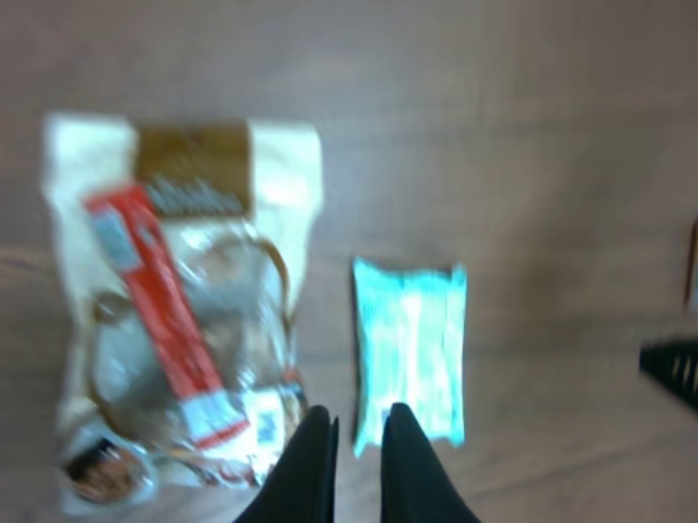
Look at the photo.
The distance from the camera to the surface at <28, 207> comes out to 27.2cm.
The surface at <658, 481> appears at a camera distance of 40.8cm.
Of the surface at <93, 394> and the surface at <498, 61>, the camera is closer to the surface at <93, 394>.
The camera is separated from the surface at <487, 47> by 33.3cm.
